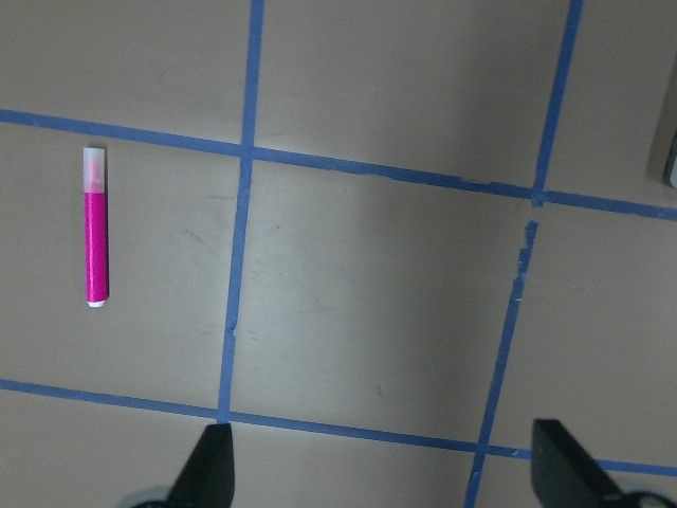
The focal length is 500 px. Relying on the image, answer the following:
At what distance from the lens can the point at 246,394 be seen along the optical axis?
45.5cm

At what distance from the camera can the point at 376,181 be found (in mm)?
400

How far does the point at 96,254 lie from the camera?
0.407 meters

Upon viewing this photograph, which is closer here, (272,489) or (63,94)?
(63,94)

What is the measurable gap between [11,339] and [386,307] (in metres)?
0.336

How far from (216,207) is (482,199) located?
218mm

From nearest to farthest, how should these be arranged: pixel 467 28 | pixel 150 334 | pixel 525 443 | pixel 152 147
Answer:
pixel 467 28, pixel 152 147, pixel 150 334, pixel 525 443

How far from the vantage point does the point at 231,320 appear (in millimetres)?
436

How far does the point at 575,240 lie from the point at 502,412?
17.2cm

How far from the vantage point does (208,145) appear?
392mm

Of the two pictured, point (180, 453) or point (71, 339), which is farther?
point (180, 453)

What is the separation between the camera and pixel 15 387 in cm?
45.4

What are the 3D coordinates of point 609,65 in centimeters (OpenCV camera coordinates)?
(19.8, -14.2, 37.3)

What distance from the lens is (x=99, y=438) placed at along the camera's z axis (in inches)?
18.47

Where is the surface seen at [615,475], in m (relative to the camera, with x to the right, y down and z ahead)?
(0.261, 0.217, 0.479)

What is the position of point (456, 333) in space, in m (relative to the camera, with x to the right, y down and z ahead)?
(0.097, 0.072, 0.439)

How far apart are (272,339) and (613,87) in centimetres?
34.4

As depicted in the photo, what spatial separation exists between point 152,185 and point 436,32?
0.252 m

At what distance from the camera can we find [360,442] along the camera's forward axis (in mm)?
469

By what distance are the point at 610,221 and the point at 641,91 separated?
0.338 ft

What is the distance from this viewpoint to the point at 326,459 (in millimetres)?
474

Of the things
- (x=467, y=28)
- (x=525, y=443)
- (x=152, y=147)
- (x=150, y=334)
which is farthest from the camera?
(x=525, y=443)

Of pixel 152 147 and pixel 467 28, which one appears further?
pixel 152 147
